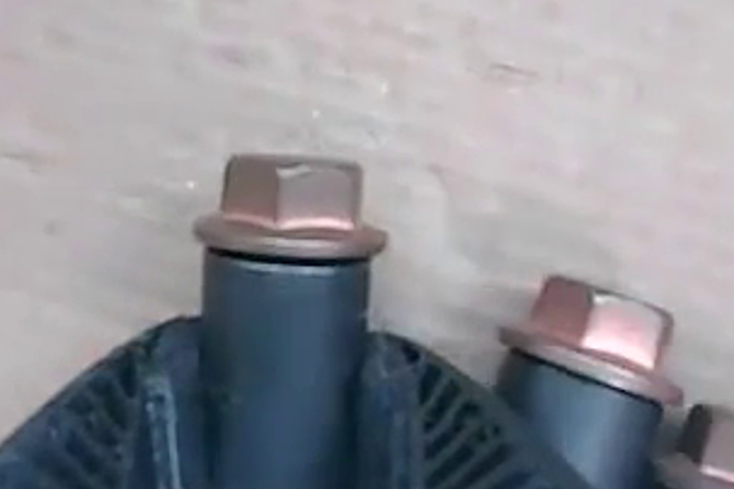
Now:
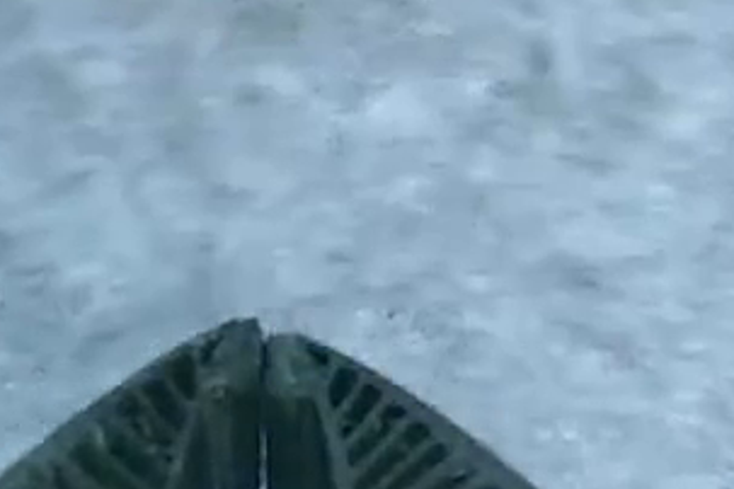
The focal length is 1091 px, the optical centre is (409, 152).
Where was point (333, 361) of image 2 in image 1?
on the gripper
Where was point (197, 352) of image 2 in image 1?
on the gripper
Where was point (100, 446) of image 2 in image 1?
on the gripper
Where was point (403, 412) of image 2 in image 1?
on the gripper
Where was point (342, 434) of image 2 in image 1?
on the gripper
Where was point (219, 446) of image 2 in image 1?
on the gripper
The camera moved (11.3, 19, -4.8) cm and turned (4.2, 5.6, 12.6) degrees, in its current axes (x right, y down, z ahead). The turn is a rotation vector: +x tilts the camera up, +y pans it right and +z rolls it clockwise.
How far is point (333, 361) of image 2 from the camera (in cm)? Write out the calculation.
In image 1: it moves with the camera, so can't triangulate
Depth by eye: about 11.5 cm
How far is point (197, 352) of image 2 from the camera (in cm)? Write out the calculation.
In image 1: it moves with the camera, so can't triangulate
Depth by eye: about 11.7 cm
